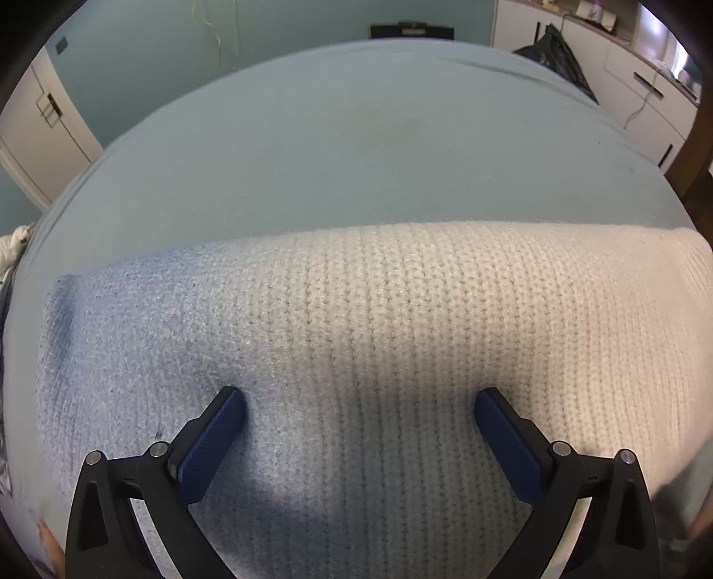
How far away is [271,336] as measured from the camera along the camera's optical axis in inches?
4.15

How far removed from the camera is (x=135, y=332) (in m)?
0.11

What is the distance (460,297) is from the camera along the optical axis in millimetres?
100

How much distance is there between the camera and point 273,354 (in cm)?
10.6

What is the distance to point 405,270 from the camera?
0.10m

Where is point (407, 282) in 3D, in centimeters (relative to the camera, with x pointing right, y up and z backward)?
(1.8, 1.0, -10.3)

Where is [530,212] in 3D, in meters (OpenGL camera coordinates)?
(0.142, 0.080, -0.186)

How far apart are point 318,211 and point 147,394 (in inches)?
6.62

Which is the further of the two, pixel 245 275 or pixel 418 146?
pixel 418 146

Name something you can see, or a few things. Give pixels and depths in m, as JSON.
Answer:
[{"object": "cream ribbed knit sweater", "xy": [401, 356], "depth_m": 0.102}, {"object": "pale blue-green bedsheet", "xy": [357, 147], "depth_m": 0.225}]

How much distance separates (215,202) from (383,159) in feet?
0.51

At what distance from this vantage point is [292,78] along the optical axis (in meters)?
0.33

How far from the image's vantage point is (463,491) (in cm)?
9.0

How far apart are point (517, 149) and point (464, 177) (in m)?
0.10

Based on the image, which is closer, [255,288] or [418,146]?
[255,288]

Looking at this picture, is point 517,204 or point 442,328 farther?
point 517,204

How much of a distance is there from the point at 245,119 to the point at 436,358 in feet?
1.21

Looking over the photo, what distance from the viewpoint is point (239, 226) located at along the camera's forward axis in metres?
0.20
